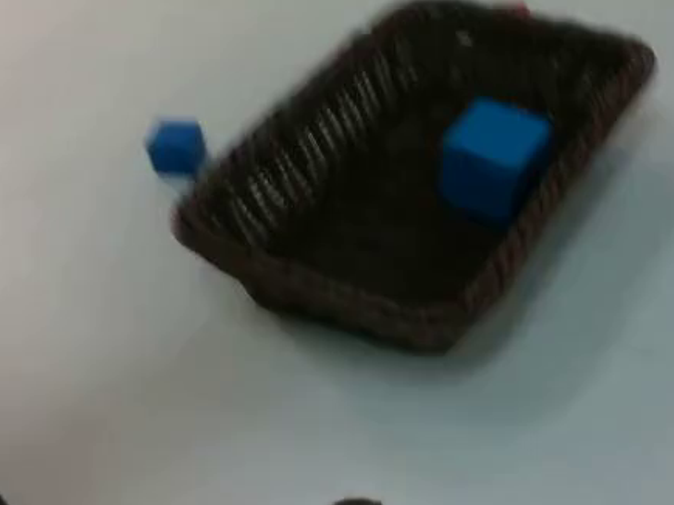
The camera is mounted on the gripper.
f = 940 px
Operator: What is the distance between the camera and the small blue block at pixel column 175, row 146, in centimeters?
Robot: 64.1 centimeters.
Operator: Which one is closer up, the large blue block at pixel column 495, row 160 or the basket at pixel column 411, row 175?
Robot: The large blue block.
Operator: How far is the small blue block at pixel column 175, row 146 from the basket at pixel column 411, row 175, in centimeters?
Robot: 15.8 centimeters.
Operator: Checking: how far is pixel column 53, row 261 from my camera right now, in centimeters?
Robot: 60.2 centimeters.
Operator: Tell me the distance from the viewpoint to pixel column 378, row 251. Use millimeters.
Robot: 564 millimeters.
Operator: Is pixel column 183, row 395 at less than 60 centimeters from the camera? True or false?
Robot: True.
